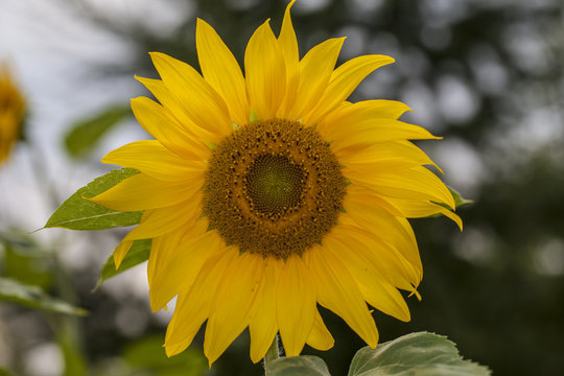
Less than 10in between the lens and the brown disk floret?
No.

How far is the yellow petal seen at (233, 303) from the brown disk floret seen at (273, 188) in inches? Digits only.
3.3

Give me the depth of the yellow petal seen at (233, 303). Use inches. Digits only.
18.2

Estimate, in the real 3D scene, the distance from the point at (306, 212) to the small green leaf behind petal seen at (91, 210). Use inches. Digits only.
5.2

